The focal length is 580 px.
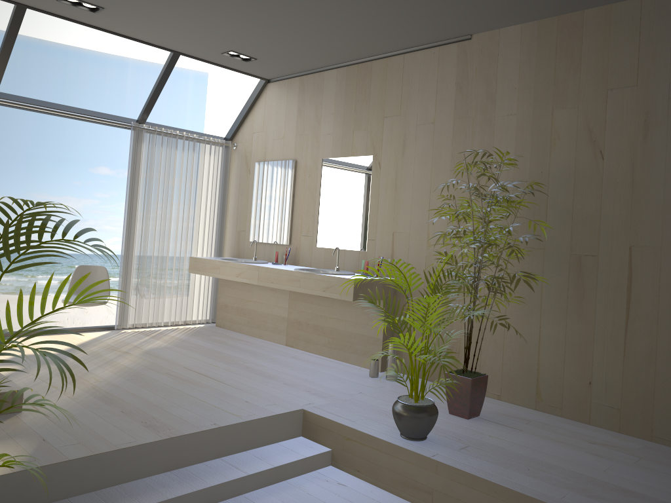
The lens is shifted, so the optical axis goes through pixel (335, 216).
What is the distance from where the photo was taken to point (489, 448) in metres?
3.17

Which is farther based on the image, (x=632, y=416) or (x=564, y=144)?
(x=564, y=144)

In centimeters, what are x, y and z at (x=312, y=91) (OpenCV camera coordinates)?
(-23, -126, 583)

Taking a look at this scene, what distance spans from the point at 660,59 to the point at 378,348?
293 centimetres

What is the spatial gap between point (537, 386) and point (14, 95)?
195 inches

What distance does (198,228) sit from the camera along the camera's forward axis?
637 cm

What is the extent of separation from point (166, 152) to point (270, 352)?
237 centimetres

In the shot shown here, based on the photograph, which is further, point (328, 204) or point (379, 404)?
point (328, 204)

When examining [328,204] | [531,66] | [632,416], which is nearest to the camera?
[632,416]

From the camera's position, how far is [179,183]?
6.20 metres

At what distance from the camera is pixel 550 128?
4.06m

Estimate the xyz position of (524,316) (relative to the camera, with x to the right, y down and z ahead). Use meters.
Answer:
(1.33, 0.71, 4.09)

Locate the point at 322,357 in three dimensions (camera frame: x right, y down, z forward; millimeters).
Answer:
(-115, 1271, 5242)

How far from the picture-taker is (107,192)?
15429 mm

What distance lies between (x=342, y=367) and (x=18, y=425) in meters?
2.54

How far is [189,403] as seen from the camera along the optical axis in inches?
142

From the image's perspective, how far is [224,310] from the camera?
639 centimetres

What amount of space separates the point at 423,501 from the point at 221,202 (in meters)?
4.36

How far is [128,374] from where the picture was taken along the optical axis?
418cm

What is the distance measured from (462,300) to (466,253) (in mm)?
1153

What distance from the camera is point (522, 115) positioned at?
13.8 ft

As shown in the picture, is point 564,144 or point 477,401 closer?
point 477,401

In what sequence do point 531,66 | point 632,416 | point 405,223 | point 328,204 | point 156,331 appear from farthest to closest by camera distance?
point 156,331 > point 328,204 > point 405,223 > point 531,66 > point 632,416
